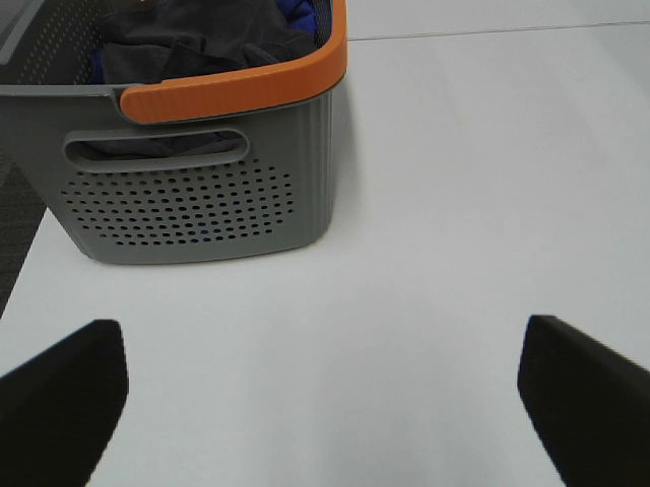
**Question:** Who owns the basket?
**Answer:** Can't tell from the photo.

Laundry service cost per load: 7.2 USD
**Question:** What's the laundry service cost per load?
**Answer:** It's 7.2 USD per load.

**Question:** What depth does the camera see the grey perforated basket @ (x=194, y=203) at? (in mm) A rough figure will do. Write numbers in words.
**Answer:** Three hundred seventy-nine millimetres.

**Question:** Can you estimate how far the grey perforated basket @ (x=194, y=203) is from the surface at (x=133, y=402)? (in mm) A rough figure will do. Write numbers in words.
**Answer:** One hundred fifty-one millimetres.

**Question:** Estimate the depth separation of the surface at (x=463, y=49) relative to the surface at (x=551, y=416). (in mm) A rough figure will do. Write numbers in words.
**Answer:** Five hundred sixty-three millimetres.

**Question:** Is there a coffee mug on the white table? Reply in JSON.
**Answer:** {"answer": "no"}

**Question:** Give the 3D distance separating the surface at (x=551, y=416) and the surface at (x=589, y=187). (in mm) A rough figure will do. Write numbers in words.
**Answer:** Four hundred forty-six millimetres.

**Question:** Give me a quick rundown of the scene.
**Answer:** A grey plastic basket with perforated sides and an orange piece along part of its rim sits at the upper left of a white surface. It holds dark and blue fabric. The rest of the surface is clear, and two dark gripper fingers poke in from the lower left and right.

